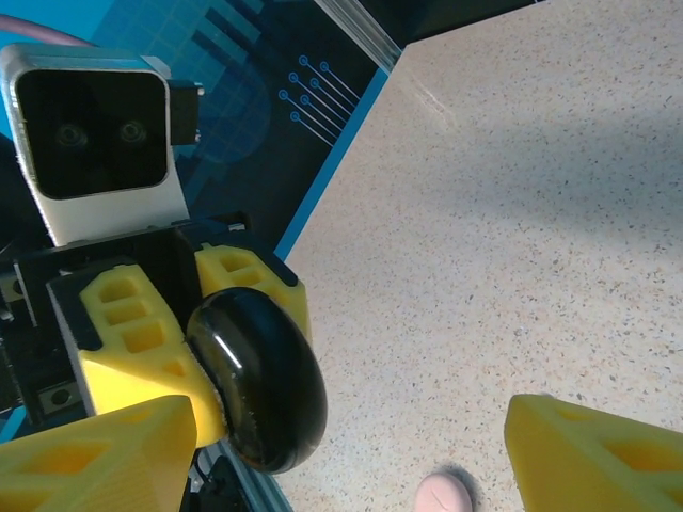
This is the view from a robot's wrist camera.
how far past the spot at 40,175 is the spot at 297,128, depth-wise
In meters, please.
About 0.651 m
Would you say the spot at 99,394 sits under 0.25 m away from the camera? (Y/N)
Y
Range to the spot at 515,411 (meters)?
About 0.088 m
